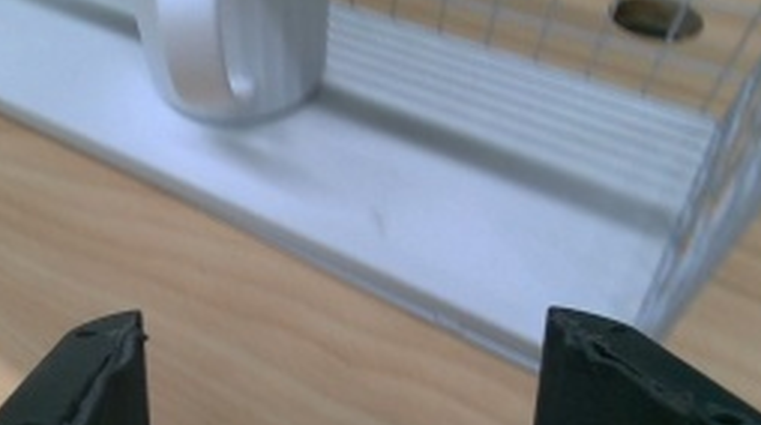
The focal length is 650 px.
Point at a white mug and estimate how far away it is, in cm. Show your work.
Location: (256, 28)
Endpoints: (142, 34), (325, 34)
Size in pixels = 325 - 142 = 183 px
Actual size ~ 7.7 cm
Distance = focal length * actual size / size in pixels = 650 * 7.7 / 183 = 27.3 cm
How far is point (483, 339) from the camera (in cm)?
23.0
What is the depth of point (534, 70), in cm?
30.4
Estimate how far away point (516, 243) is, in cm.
24.1
